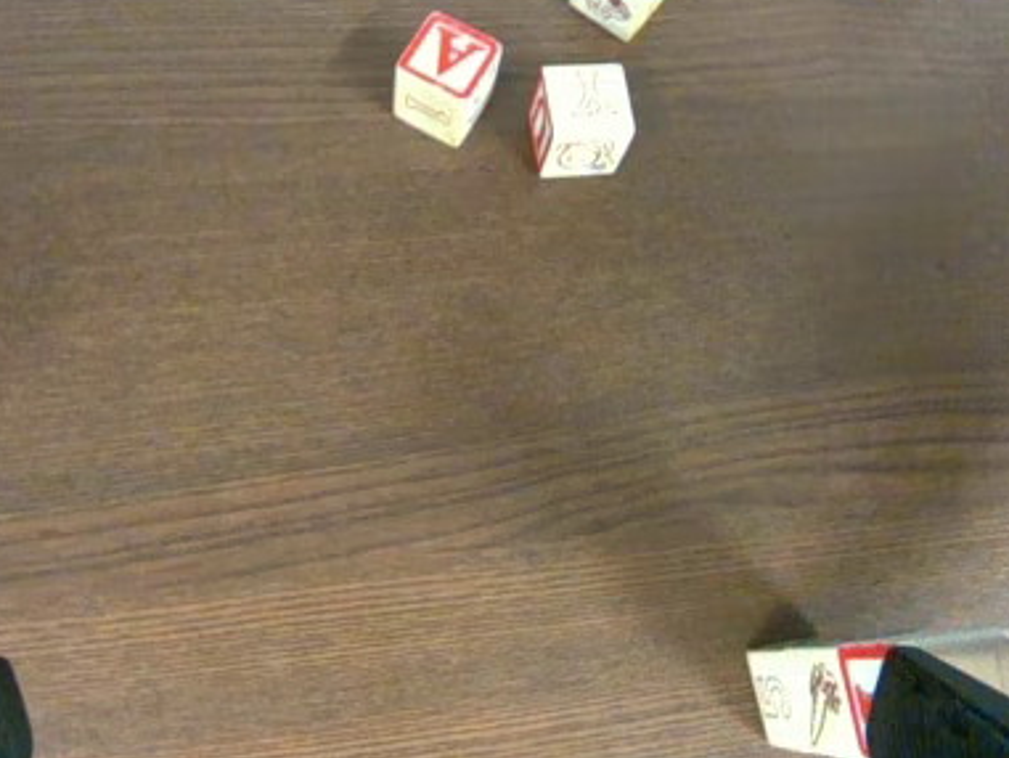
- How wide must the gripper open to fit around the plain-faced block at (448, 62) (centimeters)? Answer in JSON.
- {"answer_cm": 3.5}
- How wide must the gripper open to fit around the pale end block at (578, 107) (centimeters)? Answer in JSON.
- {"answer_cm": 3.7}
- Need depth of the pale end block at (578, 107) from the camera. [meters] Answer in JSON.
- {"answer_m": 0.312}
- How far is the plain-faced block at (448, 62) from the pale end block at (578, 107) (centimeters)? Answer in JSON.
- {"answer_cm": 5.0}
